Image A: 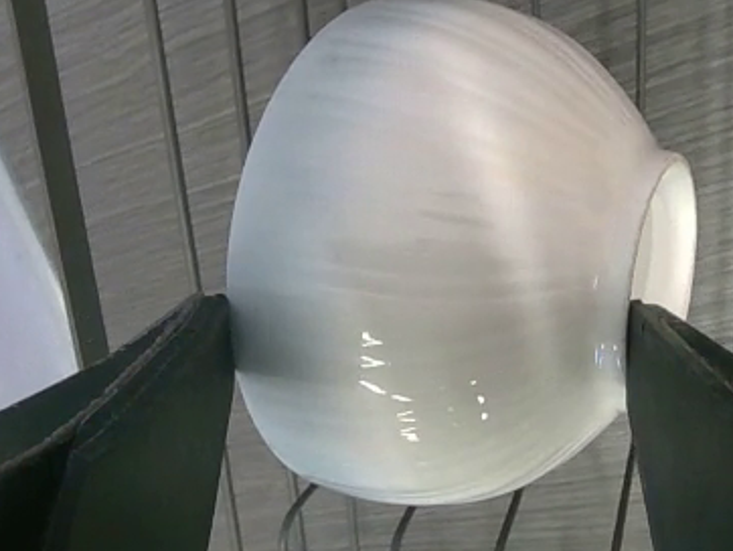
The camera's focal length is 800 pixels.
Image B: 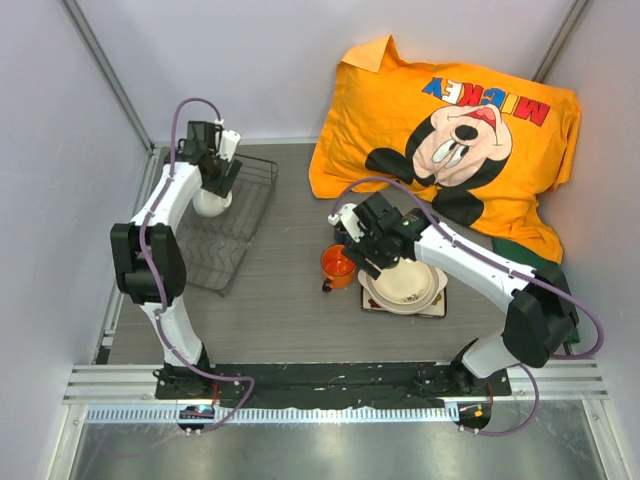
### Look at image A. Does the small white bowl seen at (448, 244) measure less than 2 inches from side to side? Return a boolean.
False

